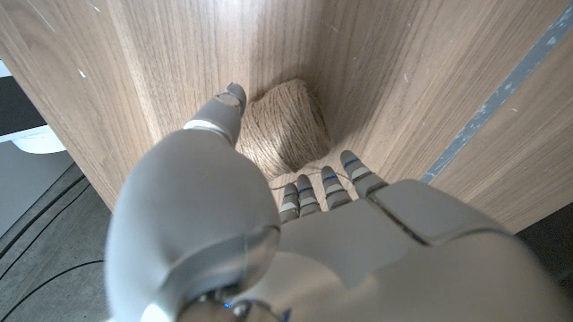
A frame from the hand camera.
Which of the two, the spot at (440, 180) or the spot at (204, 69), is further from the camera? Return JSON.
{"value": "spot at (440, 180)"}
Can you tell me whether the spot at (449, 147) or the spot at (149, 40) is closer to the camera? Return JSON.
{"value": "spot at (149, 40)"}
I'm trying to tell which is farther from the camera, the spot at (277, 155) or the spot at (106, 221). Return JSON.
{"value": "spot at (106, 221)"}
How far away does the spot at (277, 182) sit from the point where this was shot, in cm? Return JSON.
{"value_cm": 28.0}
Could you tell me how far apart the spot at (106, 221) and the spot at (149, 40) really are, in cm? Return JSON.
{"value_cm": 113.4}
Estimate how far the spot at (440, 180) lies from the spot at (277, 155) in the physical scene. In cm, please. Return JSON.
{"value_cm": 25.8}
